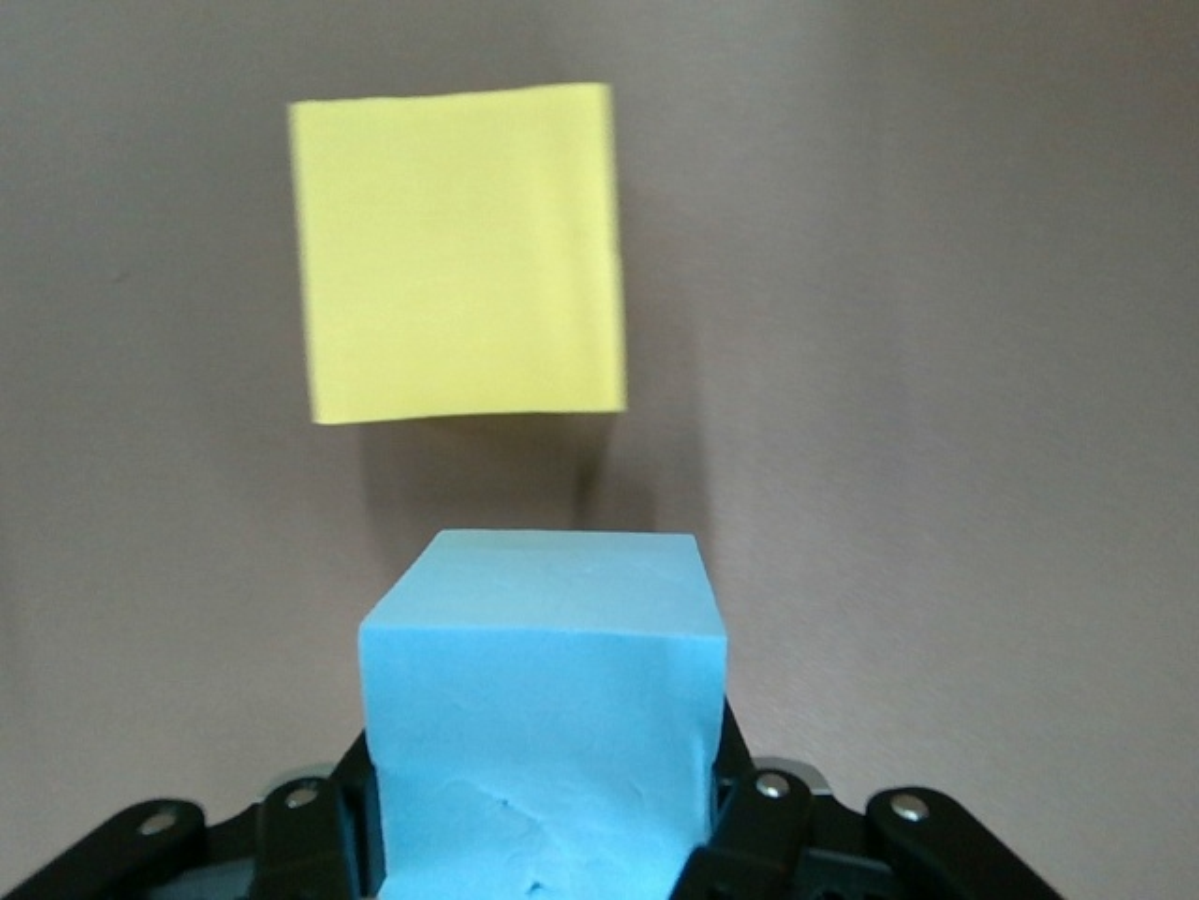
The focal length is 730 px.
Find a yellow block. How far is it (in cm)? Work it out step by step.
Position in the image: (459, 248)
Edge pixels: (449, 95), (468, 413)
Size in pixels = sqrt((468 - 449)**2 + (413 - 95)**2) = 319 px
True size ~ 6.0 cm
Depth = focal length * true size / size in pixels = 730 * 6.0 / 319 = 13.7 cm
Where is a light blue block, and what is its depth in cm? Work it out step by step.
Position in the image: (544, 666)
Edge pixels: (366, 715), (720, 715)
Size in pixels = 720 - 366 = 354 px
True size ~ 5.9 cm
Depth = focal length * true size / size in pixels = 730 * 5.9 / 354 = 12.2 cm
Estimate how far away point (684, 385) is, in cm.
19.7
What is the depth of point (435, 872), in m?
0.124
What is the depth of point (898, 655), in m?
0.201
